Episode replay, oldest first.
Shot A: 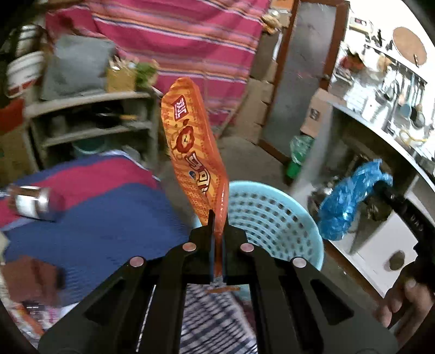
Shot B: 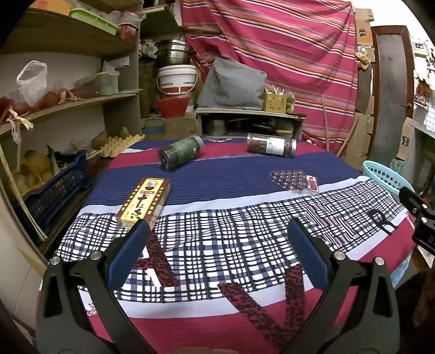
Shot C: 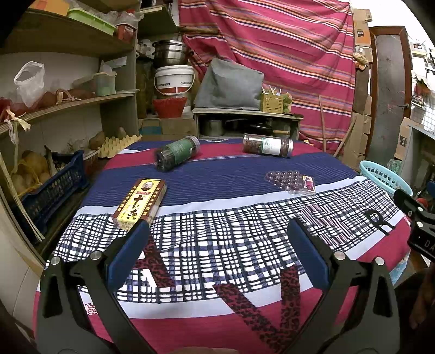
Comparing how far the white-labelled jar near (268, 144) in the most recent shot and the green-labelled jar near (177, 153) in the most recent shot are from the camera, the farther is the white-labelled jar.
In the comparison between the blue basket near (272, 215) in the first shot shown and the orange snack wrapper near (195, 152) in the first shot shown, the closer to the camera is the orange snack wrapper.
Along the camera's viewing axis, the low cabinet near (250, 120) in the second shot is 1185 millimetres out.
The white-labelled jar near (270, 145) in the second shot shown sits 464 millimetres from the camera.
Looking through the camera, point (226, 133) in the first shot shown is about 1773 millimetres away.
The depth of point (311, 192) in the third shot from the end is 1057 millimetres.
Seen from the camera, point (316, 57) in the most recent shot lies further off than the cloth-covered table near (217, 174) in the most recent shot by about 759 millimetres.
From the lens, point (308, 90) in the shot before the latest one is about 1318 millimetres away.
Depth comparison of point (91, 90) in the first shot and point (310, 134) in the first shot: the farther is point (310, 134) in the first shot.
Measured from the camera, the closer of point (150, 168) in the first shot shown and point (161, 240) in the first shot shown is point (161, 240) in the first shot shown.
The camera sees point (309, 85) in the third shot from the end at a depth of 1178 millimetres.
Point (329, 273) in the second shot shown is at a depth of 53 millimetres.
